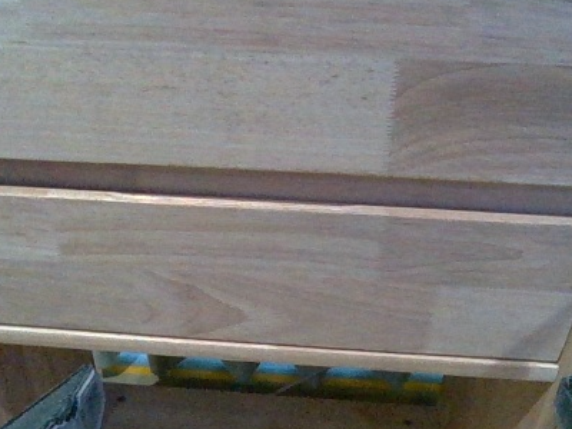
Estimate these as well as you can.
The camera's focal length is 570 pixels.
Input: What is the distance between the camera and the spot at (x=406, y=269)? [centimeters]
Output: 43.9 centimetres
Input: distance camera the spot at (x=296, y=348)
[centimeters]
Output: 48.1 centimetres
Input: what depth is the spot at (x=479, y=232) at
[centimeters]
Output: 42.0 centimetres
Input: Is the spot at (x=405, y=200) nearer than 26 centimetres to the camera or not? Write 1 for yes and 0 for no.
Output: 0
